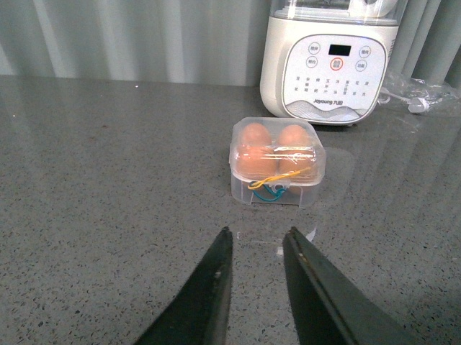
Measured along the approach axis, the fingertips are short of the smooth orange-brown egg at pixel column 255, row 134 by 23.2 centimeters.
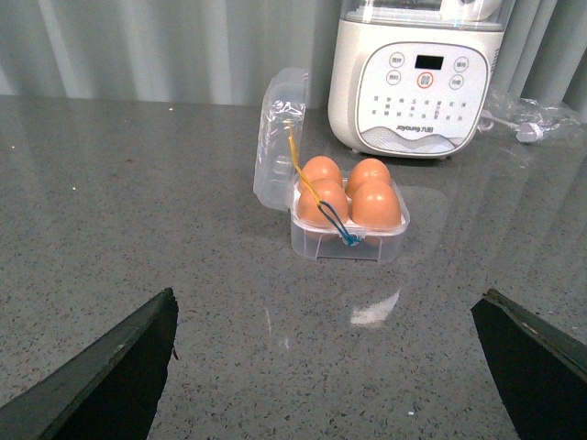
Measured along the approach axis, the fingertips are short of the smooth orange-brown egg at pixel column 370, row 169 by 23.7 centimeters.
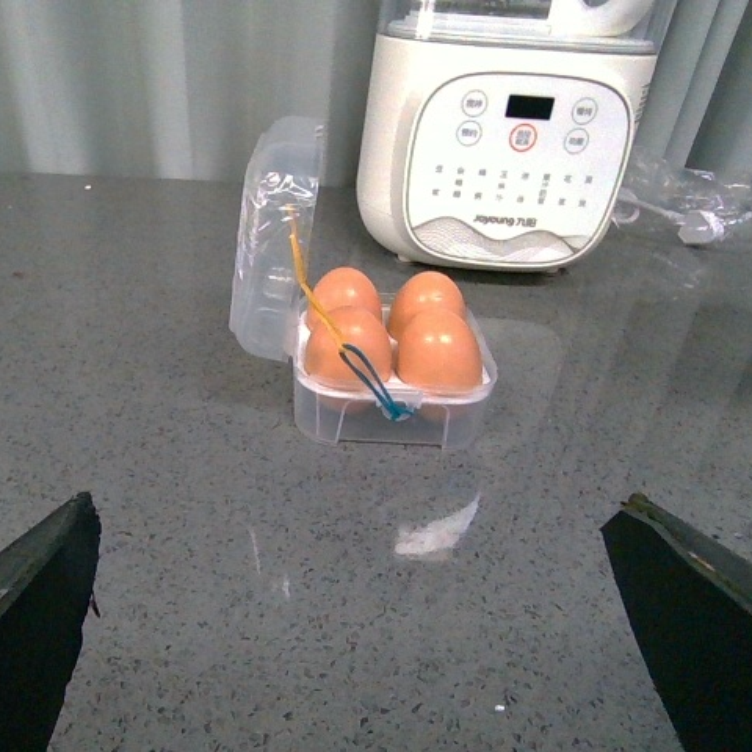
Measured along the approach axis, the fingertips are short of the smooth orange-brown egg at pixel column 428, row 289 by 23.8 centimeters.
